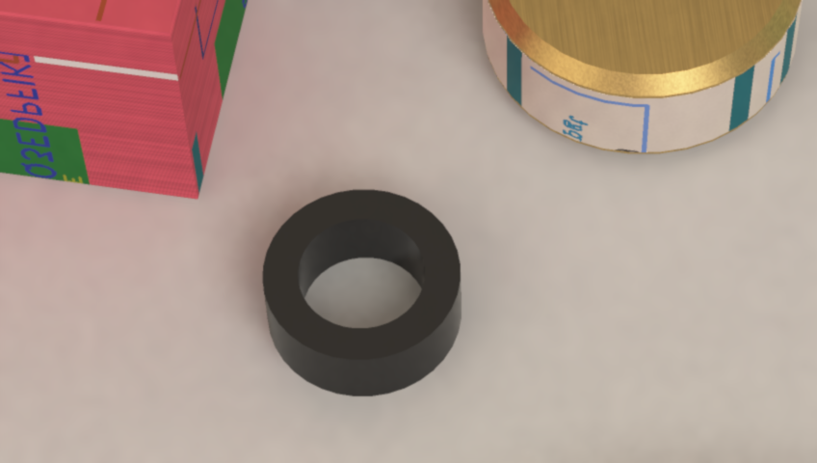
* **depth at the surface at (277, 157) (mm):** 783
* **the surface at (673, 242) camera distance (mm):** 766
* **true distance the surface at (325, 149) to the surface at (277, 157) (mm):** 13
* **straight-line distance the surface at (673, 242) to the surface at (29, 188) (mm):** 171
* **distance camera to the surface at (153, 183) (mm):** 773
